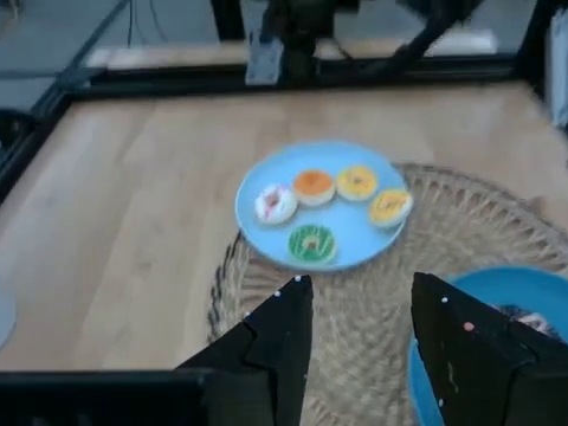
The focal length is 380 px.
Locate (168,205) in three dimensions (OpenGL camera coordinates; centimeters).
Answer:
(-13.3, 0.9, -46.4)

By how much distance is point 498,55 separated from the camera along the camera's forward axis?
611 millimetres

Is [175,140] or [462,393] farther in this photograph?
[175,140]

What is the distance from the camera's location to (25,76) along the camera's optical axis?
8.380 ft

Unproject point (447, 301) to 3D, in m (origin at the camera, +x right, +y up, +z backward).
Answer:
(0.036, -0.019, -0.080)

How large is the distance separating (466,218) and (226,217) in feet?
0.873

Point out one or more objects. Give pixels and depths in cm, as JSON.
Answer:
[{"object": "light blue plate", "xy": [357, 234], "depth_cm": 39.2}]

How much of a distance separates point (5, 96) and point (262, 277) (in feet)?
8.800

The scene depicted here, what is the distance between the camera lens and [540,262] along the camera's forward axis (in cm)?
35.3

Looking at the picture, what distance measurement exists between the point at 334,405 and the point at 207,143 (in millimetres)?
373

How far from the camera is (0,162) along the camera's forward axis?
0.516 metres

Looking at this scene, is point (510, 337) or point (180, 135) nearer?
point (510, 337)

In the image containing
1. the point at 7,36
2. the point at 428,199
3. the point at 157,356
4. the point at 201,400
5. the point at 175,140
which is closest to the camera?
the point at 201,400

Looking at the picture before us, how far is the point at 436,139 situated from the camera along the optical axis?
50.1 cm

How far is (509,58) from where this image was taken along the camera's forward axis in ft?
1.965

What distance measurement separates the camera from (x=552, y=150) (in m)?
0.466

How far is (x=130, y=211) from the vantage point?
0.464 m

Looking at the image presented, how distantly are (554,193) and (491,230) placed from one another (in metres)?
0.110
